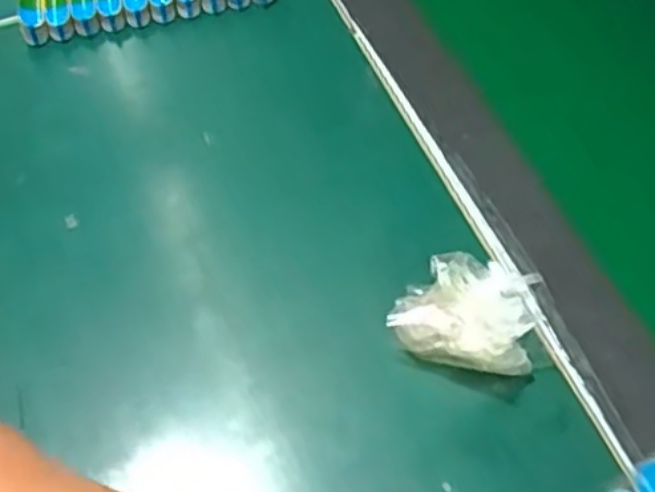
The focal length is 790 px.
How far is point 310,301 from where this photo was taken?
37.1cm

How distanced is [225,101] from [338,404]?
185 millimetres

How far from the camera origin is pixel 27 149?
1.398 ft

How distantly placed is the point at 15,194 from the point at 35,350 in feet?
0.311

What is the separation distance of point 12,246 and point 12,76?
4.78 inches

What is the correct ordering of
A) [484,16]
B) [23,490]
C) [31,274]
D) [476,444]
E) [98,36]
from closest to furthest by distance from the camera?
1. [23,490]
2. [476,444]
3. [31,274]
4. [98,36]
5. [484,16]

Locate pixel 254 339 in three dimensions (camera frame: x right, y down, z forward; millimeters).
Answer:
(-33, 42, 360)

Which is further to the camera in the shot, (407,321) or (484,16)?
(484,16)

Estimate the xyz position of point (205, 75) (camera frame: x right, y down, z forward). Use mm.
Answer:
(-71, -99, 454)

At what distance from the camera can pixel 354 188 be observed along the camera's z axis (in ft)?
1.316

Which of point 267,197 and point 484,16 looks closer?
point 267,197

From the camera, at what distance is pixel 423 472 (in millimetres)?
332

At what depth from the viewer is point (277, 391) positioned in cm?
34.9

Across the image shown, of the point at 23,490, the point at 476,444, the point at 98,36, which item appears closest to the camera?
the point at 23,490

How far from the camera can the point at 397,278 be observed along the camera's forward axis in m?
0.372

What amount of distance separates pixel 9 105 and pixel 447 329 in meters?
0.281

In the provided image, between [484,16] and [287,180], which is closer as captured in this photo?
[287,180]

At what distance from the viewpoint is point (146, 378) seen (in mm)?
351

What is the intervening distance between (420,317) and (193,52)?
0.754 feet

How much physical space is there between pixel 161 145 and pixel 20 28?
0.427 ft

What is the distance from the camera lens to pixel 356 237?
1.268 feet

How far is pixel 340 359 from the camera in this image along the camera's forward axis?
35.8cm

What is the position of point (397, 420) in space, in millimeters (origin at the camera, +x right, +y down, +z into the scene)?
(29, 74, 345)
